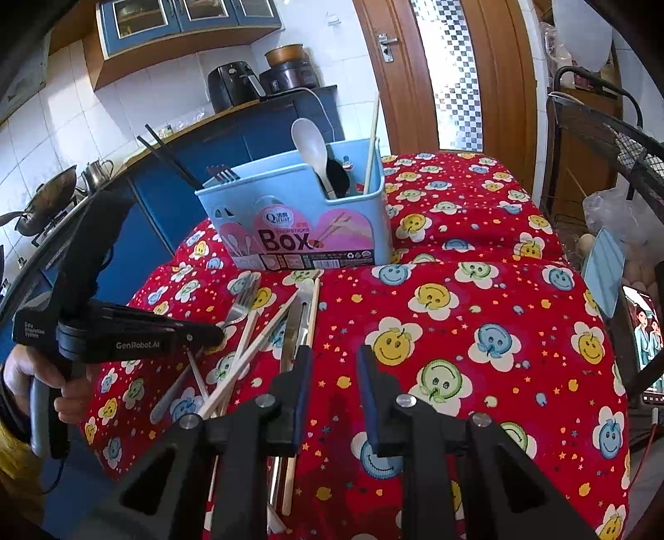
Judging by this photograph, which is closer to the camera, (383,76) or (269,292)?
(269,292)

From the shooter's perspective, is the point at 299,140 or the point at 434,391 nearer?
the point at 434,391

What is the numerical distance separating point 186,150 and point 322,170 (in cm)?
72.1

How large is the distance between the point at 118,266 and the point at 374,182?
0.750 metres

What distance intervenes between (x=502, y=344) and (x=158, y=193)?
874mm

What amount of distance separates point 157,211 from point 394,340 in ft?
2.612

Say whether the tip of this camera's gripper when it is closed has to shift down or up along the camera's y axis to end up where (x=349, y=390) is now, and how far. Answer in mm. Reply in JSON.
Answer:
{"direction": "down", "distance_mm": 29}

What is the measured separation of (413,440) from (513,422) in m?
0.101

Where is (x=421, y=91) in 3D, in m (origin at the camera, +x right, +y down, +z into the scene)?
(0.463, -1.032, 0.978)

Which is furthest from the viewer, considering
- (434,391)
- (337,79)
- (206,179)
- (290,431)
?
(337,79)

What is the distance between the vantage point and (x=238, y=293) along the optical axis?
10.14 inches

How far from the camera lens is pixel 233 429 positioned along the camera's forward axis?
0.063 meters

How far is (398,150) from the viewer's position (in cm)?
130.9

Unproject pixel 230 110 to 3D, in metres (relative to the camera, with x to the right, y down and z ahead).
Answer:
(-0.377, -0.653, 0.708)

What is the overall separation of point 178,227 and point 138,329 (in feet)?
2.430

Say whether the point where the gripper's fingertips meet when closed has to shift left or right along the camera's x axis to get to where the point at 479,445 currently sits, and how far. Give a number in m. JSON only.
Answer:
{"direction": "right", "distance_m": 0.041}

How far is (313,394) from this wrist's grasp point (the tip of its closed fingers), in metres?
0.047

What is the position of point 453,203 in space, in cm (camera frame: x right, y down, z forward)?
(15.0, -10.5, 27.8)

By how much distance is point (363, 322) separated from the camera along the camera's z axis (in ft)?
0.624

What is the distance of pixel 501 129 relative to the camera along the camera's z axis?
2.971ft

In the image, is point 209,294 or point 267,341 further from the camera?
point 209,294

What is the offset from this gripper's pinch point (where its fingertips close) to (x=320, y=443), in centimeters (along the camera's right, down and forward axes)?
(-0.9, 5.6, 0.3)

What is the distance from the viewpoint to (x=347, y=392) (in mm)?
154

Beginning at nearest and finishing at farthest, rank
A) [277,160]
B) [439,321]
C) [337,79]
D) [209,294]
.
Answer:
[439,321], [277,160], [209,294], [337,79]

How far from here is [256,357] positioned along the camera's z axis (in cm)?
19.2

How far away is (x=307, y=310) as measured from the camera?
21.2 cm

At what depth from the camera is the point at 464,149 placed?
111.4 centimetres
